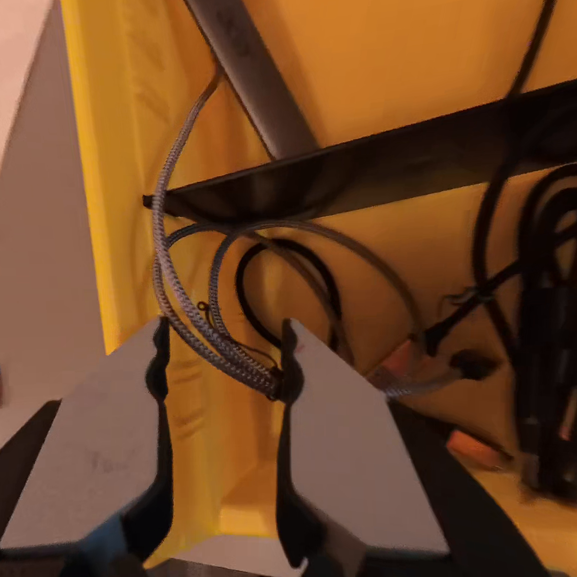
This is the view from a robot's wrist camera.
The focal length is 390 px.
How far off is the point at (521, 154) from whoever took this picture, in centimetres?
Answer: Around 15.6 centimetres
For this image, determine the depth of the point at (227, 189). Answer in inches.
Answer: Around 6.0 inches
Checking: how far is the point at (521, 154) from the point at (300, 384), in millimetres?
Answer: Around 115 millimetres
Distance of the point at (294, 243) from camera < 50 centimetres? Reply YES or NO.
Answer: YES
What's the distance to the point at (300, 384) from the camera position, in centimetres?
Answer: Around 9.9 centimetres
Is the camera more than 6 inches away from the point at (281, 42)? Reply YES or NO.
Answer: YES
